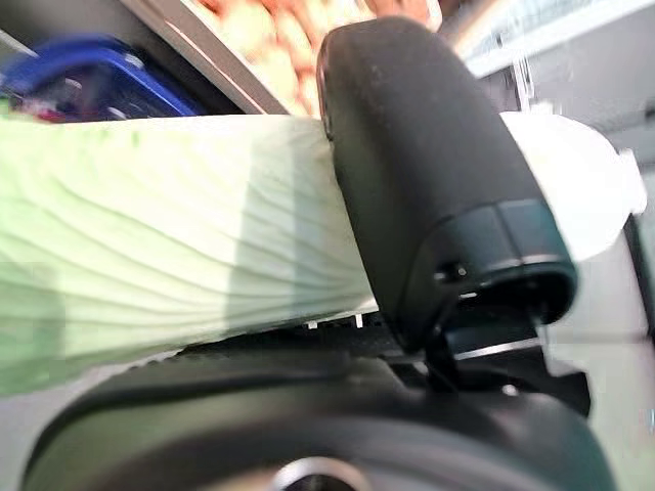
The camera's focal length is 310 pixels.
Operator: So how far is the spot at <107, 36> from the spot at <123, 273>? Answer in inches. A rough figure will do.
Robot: 19 inches
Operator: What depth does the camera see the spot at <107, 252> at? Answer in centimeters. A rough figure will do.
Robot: 9 centimeters
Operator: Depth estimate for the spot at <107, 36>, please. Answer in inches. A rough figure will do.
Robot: 16 inches
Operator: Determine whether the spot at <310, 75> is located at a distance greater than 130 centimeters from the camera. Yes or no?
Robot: no
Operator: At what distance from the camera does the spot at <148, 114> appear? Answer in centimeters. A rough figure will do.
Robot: 49 centimeters
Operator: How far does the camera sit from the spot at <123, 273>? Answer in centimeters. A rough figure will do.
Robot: 9 centimeters
